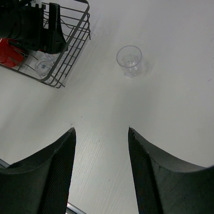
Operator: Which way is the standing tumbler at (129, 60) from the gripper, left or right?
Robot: right
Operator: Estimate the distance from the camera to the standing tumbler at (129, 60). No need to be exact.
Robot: 488 mm
